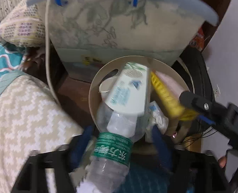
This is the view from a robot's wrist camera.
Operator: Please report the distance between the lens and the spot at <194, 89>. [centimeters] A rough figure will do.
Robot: 45
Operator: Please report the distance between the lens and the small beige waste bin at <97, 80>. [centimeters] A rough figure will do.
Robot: 21
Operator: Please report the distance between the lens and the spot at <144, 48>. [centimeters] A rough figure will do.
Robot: 23
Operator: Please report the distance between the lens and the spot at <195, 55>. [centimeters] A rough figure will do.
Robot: 60
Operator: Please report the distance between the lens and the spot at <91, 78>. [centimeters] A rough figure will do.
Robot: 41
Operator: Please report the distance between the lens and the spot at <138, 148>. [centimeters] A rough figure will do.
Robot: 15
